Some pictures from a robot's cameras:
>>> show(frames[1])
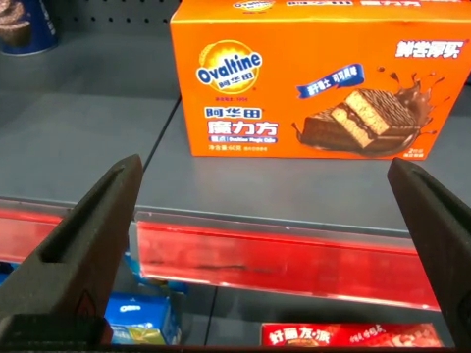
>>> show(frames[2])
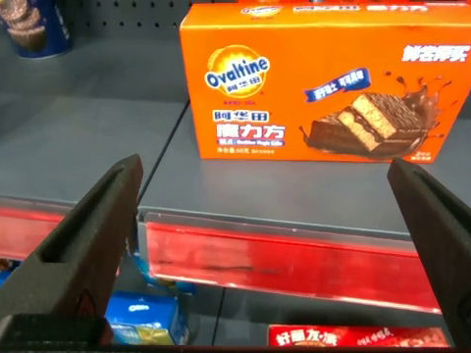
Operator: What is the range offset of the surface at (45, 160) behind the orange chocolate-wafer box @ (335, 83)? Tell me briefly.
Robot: About 6.5 cm further away.
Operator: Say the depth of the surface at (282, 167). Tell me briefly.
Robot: It's 27.3 cm away.
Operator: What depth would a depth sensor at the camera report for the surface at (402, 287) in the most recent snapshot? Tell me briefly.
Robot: Depth: 21.7 cm.
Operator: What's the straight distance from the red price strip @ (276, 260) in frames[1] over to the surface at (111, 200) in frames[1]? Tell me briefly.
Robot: Around 15.5 cm, point to point.
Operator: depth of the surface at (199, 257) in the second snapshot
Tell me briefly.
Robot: About 24.1 cm.
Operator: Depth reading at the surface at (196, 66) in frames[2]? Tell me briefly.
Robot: The camera is 22.6 cm from the surface at (196, 66) in frames[2].
